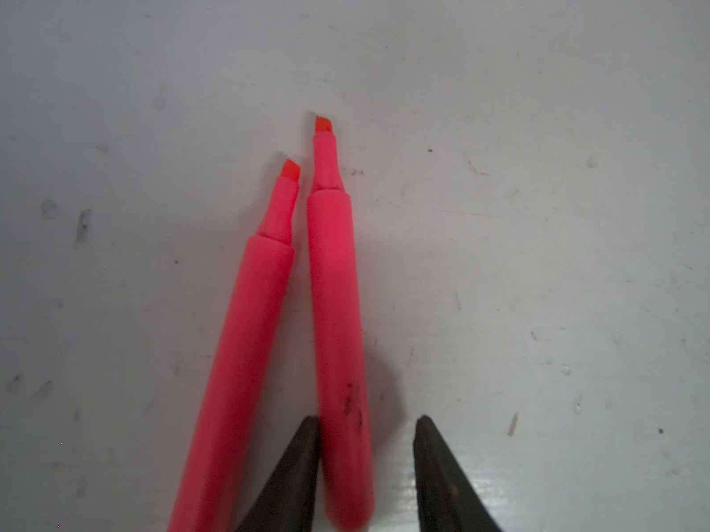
Between the point at 692,362 and the point at 119,507, which is at greater depth?
Answer: I'd go with the point at 692,362.
Need depth of the point at 378,252 from the camera.
Answer: Around 4 in.
Is the point at 475,268 in excess of 9 in from the lens?
Answer: no
What distance separates the point at 514,448 from the camera?
Answer: That's 4 in.
What's the depth to the point at 676,443?
Answer: Around 5 in.
